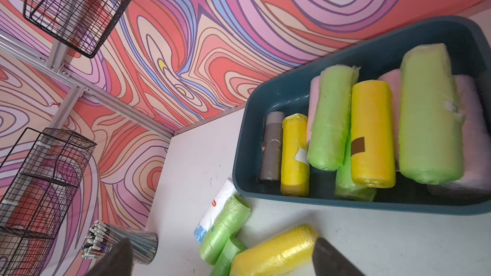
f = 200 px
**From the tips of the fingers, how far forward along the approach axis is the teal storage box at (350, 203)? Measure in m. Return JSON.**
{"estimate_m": 0.131}

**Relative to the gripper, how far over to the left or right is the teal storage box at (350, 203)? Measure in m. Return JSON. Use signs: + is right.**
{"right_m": 0.161}

